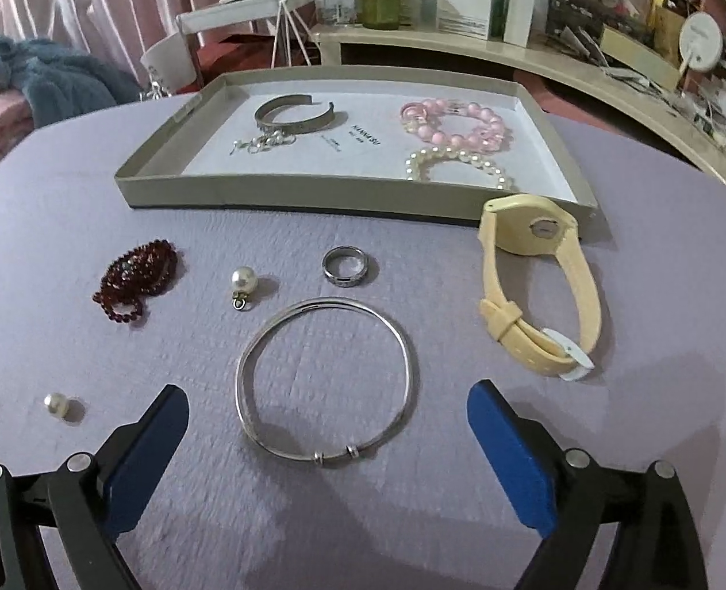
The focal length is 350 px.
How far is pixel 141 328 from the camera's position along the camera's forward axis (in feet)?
0.483

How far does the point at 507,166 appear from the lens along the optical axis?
224 millimetres

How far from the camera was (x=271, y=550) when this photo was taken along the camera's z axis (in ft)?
0.314

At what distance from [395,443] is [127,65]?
128.3cm

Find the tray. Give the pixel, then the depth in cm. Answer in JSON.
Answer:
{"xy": [330, 198], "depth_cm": 18.1}

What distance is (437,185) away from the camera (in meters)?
0.164

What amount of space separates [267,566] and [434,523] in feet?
0.194

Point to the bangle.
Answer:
[325, 379]

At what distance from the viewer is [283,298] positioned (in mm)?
158

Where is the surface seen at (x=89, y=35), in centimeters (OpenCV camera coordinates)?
(-89.8, -88.4, 67.4)

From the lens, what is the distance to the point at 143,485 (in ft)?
0.222

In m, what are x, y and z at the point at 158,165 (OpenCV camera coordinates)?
(-0.149, -0.096, 0.217)

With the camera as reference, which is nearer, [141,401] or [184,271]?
[141,401]

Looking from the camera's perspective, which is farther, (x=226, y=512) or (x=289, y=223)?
(x=289, y=223)

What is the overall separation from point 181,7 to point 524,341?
1.111m

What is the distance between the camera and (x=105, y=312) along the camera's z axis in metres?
0.141

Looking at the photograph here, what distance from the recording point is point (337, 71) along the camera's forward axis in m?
0.284

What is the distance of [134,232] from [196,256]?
59mm

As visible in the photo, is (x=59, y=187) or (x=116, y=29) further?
(x=116, y=29)
